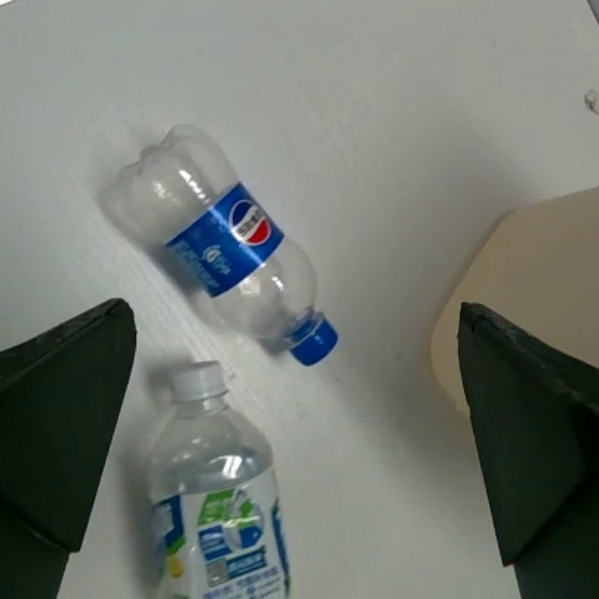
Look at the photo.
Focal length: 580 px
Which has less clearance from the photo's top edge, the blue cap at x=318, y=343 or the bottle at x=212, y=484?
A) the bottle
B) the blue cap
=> B
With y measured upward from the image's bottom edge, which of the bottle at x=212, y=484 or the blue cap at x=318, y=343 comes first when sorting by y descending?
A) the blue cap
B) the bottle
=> A
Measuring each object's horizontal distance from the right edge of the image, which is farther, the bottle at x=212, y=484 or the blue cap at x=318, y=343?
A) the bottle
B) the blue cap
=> A
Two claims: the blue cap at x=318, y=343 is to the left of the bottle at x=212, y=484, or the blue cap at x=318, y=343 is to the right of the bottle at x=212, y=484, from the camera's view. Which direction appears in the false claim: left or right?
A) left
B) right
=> A
